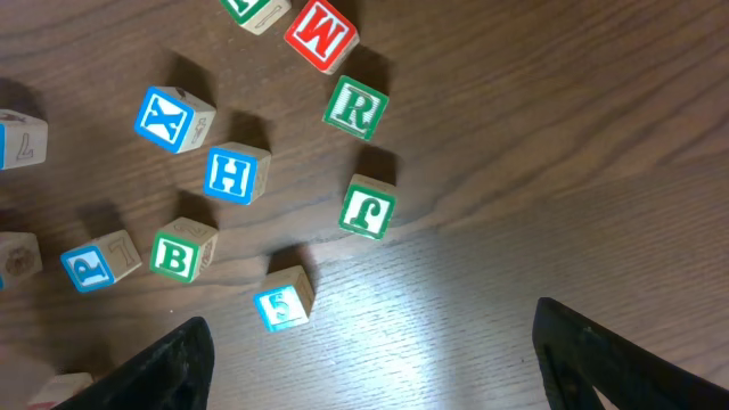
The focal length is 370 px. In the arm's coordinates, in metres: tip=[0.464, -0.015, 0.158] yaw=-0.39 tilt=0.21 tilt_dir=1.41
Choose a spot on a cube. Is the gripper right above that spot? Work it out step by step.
Cube: at (186, 239)
Going straight down, the gripper lands at: (373, 211)
Offset right in the image ≈ -0.122 m
Offset up in the image ≈ -0.021 m
Image right, in the arm's axes = (cos(yaw), sin(yaw)) = (cos(-0.39), sin(-0.39)) = (0.925, -0.380)
Image up, in the arm's axes = (-sin(yaw), cos(yaw)) = (0.380, 0.925)
Move = offset right * image right + offset up * image up = -0.122 * (0.925, -0.380) + (-0.021) * (0.380, 0.925) = (-0.121, 0.027) m
Goal = tip + move = (0.464, -0.015) + (-0.121, 0.027) = (0.343, 0.012) m
Length of the move = sqrt((-0.121)^2 + 0.027^2) = 0.124 m
Lined up (within 0.02 m)? 0.124 >= 0.02, so no
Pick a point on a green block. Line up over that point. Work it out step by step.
Green block: at (358, 104)
Going straight down, the gripper lands at: (373, 211)
Offset right in the image ≈ -0.009 m
Offset up in the image ≈ 0.064 m
Image right, in the arm's axes = (cos(yaw), sin(yaw)) = (cos(-0.39), sin(-0.39)) = (0.925, -0.380)
Image up, in the arm's axes = (-sin(yaw), cos(yaw)) = (0.380, 0.925)
Move = offset right * image right + offset up * image up = -0.009 * (0.925, -0.380) + 0.064 * (0.380, 0.925) = (0.016, 0.063) m
Goal = tip + move = (0.464, -0.015) + (0.016, 0.063) = (0.480, 0.048) m
Length of the move = sqrt(0.016^2 + 0.063^2) = 0.065 m
Lined up to begin with (within 0.02 m)? 0.065 >= 0.02, so no
